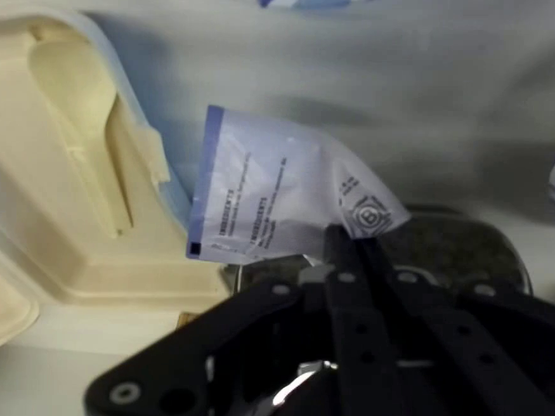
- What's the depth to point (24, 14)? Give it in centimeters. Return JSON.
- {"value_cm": 16.5}
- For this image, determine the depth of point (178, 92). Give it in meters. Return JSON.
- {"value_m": 0.223}
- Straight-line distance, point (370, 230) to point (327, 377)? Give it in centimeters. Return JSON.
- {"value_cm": 8.3}
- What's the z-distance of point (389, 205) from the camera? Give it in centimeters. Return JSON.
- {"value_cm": 16.4}
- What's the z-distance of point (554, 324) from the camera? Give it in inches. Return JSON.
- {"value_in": 4.2}
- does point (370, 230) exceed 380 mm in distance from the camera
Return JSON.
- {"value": false}
